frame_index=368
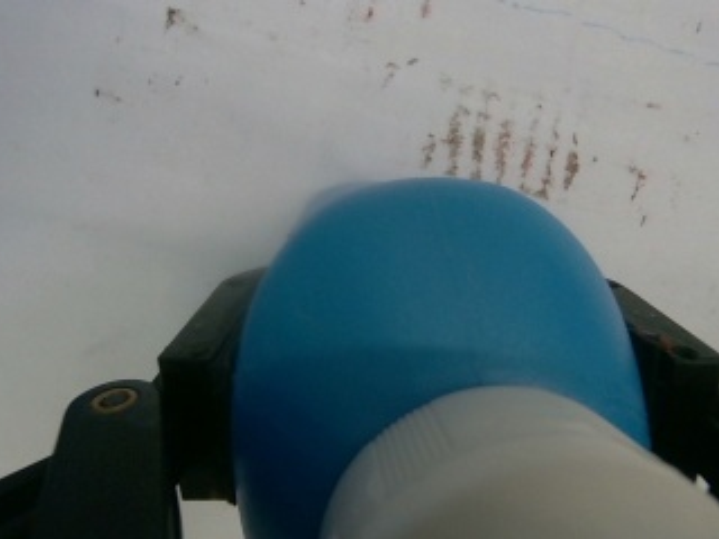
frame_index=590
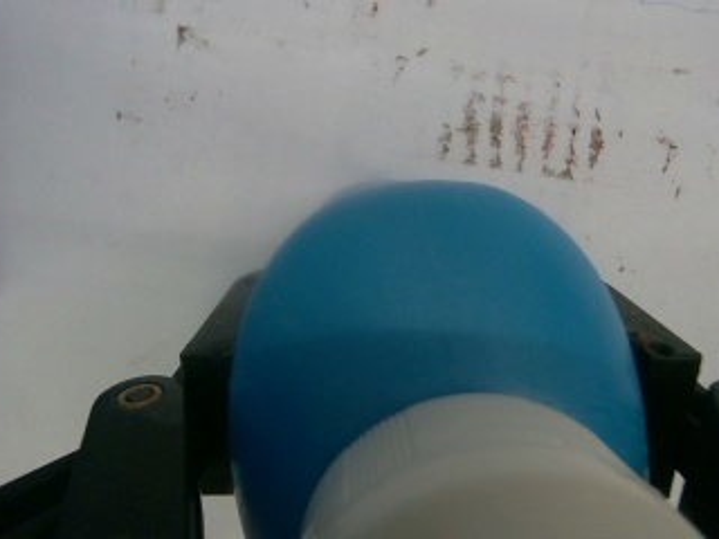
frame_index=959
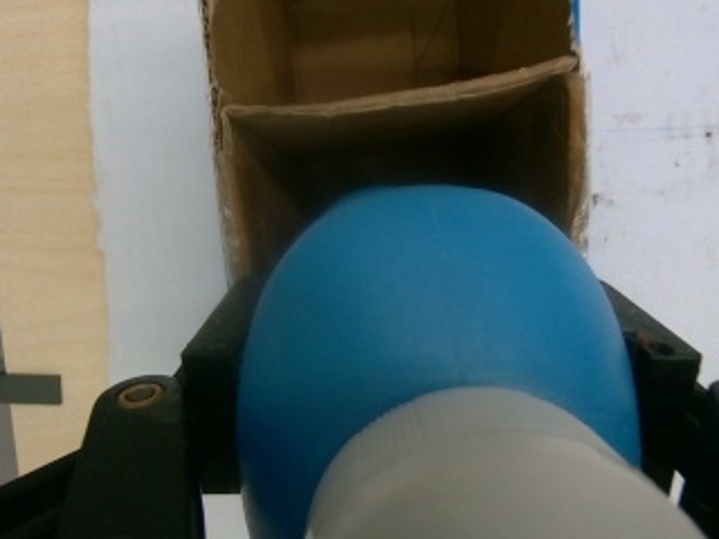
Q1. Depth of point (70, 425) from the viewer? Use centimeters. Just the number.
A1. 33.5

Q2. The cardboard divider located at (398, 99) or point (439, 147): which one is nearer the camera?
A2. cardboard divider located at (398, 99)

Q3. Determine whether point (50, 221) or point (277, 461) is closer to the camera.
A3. point (277, 461)

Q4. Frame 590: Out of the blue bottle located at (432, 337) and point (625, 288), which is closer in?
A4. blue bottle located at (432, 337)

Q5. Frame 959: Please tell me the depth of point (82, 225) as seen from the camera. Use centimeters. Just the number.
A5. 31.7

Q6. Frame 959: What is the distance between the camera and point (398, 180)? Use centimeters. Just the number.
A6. 29.2

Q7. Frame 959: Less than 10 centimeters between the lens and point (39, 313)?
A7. no

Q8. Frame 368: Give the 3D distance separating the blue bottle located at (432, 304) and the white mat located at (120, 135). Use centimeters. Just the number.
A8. 17.9

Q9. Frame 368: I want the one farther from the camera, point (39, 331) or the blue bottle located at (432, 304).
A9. point (39, 331)

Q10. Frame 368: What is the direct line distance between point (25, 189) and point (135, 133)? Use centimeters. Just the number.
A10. 5.0

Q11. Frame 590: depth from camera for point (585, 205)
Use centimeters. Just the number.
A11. 21.5

